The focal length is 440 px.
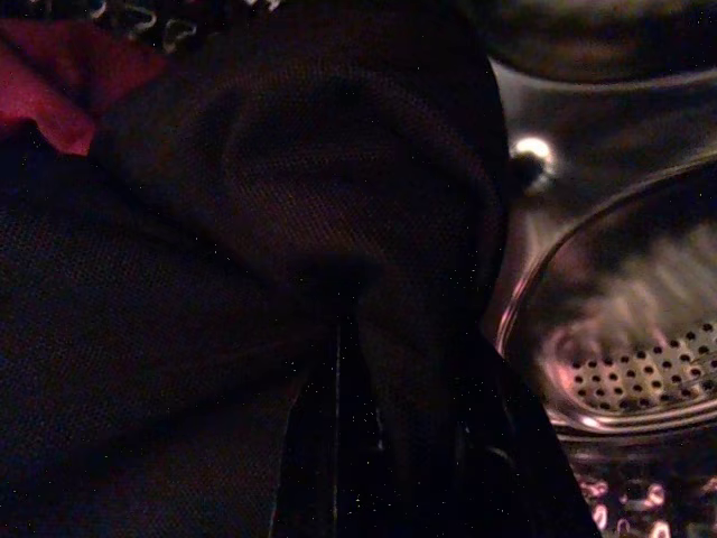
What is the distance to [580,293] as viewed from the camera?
1.177 ft

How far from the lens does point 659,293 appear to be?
0.338m

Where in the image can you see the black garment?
(280, 257)

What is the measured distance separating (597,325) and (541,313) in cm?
4.6

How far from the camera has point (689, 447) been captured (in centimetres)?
32.7

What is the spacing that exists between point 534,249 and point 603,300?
0.236ft

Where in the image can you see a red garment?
(44,79)

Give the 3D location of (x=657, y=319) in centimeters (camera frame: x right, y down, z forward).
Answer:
(23.9, 4.3, 34.5)

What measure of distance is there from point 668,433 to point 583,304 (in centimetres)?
11.6

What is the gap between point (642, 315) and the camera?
0.349 meters

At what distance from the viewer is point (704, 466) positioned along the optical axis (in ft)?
1.038

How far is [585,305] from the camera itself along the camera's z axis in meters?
0.362

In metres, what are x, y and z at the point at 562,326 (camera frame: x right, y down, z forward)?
(0.176, 0.052, 0.373)

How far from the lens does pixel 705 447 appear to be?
1.057 ft

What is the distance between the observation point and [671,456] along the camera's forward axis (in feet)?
1.083

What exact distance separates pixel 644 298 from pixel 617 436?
0.116 meters
